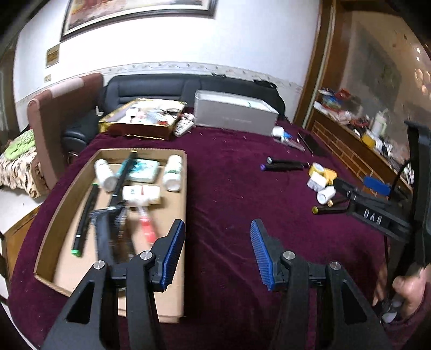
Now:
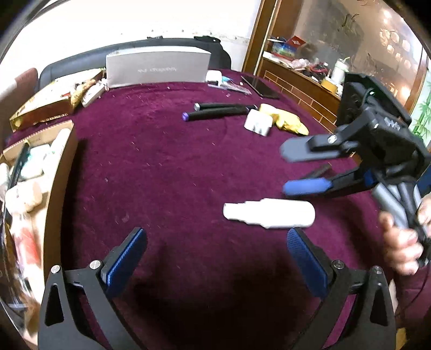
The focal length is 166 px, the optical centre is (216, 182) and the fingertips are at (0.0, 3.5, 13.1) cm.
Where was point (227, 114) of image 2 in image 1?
[288, 169]
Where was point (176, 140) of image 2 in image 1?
[258, 184]
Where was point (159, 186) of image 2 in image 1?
[251, 212]
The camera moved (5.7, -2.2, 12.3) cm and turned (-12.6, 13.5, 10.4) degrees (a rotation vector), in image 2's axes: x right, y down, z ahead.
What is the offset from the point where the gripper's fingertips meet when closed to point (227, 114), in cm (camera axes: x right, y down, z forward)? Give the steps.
Match in image 1: (288, 169)
Lens distortion: too large to triangulate
Depth ≈ 30.3 cm
Right of the camera ≈ 2.1 cm
Down from the camera ≈ -13.1 cm
From the fingertips = (right, down, depth) − fingertips = (2.1, -13.1, 30.3) − (0.0, 3.5, 13.1) = (2.1, -16.6, 17.2) cm
Is that point where the fingertips would close? no
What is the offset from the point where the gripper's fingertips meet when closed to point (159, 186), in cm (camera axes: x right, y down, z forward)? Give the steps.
Match in image 1: (251, 212)
Lens distortion: small
Without the rotation = (251, 212) rotated by (12.6, -13.5, -10.4) degrees = (213, 172)
Parallax in x = 213 − 159 = 54 px
Pixels from centre = 213 − 216 = -3 px
Depth = (focal length × move right − pixels from centre × move ahead) / parallax = (166 × 5.7 − (-3) × 12.3) / 54 = (946.2 − (-36.9)) / 54 = 983.1 / 54 = 18.2 cm
Right of the camera ≈ -6.5 cm
Down from the camera ≈ 0.4 cm
From the fingertips = (right, down, depth) − fingertips = (-6.5, 0.4, 18.2) − (0.0, 3.5, 13.1) = (-6.5, -3.1, 5.1) cm
Is that point where the fingertips would close? no
